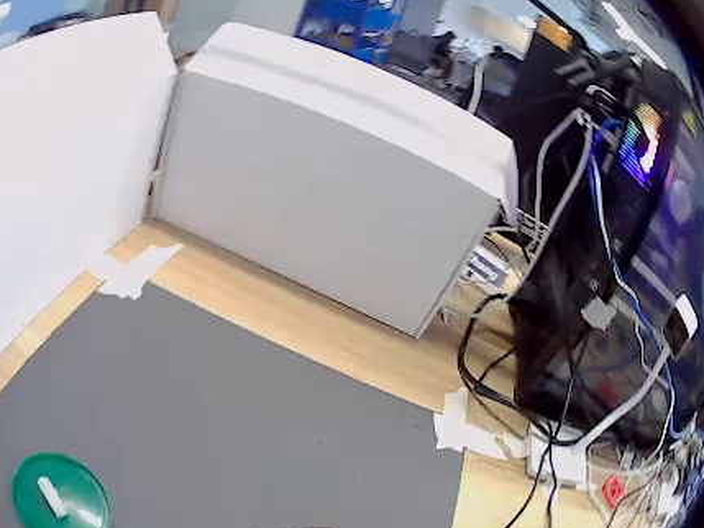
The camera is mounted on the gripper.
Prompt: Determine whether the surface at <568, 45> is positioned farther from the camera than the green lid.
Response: Yep.

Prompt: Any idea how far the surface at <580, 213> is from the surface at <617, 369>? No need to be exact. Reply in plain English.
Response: Around 19 cm.

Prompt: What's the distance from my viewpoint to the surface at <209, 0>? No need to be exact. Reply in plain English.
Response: About 353 cm from the camera.

